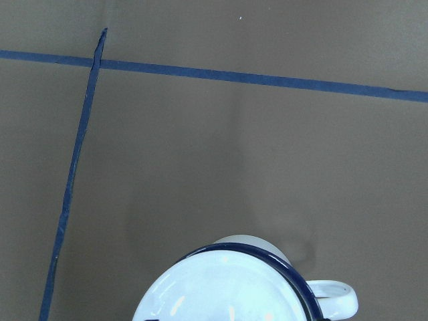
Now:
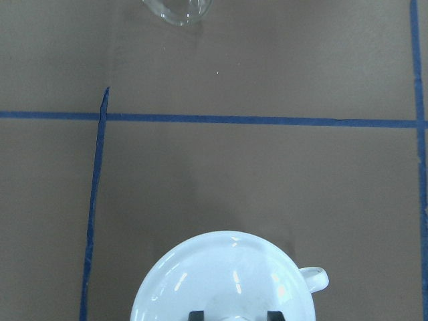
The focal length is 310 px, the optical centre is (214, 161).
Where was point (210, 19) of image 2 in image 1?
out of view
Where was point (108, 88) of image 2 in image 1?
[105, 29]
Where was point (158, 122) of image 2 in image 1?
[160, 74]
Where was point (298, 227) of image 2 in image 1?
[323, 225]
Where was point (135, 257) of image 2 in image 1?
[115, 236]
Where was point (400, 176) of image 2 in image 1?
out of view
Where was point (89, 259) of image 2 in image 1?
[63, 232]
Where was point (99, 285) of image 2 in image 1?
[70, 263]
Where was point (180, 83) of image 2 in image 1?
[193, 28]
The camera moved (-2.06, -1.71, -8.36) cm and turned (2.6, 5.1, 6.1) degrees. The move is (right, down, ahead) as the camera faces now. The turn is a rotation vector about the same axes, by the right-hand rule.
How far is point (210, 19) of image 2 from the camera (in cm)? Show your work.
Same point in image 1: out of view, so can't triangulate
Depth ≈ 42.1 cm
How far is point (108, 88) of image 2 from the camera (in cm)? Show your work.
Same point in image 1: (105, 29)
Lens distortion: small
Corrected for the turn = (105, 29) rotated by (-2.6, -5.1, -6.1) degrees = (62, 55)
Parallax in x = 62 − 108 = -46 px
Pixels from centre = 62 − 214 = -152 px
Depth = (focal length × move right − pixels from centre × move ahead) / parallax = (310 × (-2.06) − (-152) × (-8.36)) / (-46) = (-638.6 − 1270.72) / (-46) = -1909.32 / (-46) = 41.5 cm
